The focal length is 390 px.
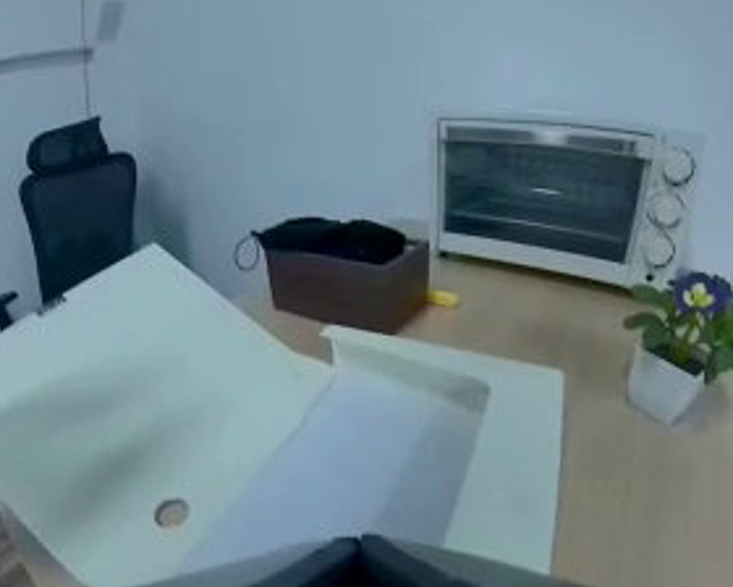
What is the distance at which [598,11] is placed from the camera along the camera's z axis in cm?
64.4

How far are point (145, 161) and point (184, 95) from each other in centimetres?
45.4

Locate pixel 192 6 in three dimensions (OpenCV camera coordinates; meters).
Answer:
(-0.584, -1.005, 1.167)

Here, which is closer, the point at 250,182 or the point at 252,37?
the point at 252,37

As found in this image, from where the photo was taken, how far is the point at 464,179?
0.677 m

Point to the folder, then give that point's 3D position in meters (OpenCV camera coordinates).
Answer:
(153, 404), at (-0.210, 0.105, 0.347)

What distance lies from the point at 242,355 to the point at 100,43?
183.8cm

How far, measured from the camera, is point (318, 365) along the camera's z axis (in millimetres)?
444

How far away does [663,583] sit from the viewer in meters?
0.190

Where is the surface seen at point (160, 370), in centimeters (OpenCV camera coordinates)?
(-21.4, 7.6, 37.5)

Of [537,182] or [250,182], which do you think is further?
[250,182]

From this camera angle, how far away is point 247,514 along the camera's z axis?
0.265 metres

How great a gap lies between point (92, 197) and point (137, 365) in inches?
50.88

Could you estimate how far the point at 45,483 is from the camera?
0.253 meters

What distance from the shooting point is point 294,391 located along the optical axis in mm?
402

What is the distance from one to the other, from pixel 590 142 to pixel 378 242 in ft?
1.124

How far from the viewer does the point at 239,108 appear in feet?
4.053

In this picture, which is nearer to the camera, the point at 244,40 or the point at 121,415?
the point at 121,415
